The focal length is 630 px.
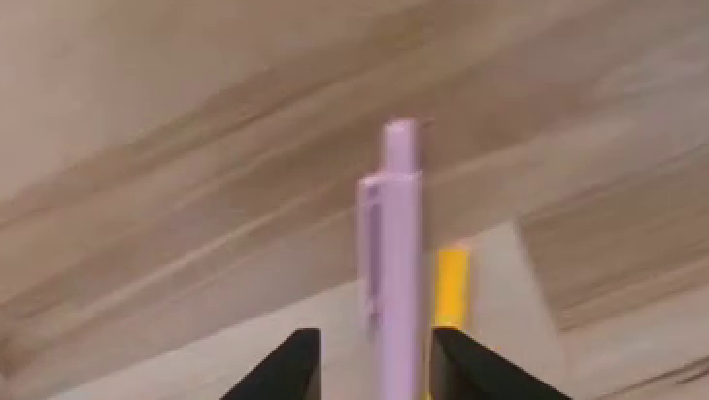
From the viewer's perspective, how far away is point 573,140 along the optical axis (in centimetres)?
14.2

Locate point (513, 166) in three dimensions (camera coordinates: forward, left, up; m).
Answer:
(0.144, -0.036, 0.007)

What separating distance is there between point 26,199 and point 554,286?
0.433 feet

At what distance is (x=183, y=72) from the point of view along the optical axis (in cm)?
14.5

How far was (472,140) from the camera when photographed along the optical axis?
144 mm

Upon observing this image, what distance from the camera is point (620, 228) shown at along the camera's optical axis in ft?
0.477

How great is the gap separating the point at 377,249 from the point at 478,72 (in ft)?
0.151

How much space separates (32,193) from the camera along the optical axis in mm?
154

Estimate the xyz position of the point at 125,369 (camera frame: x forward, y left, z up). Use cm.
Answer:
(16.4, 6.2, -4.6)

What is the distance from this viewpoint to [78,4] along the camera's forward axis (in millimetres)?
143

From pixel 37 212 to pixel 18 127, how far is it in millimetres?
22

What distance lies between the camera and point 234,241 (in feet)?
0.503

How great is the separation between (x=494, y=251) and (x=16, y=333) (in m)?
0.128

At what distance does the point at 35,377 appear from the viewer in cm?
16.7

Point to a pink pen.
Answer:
(389,362)
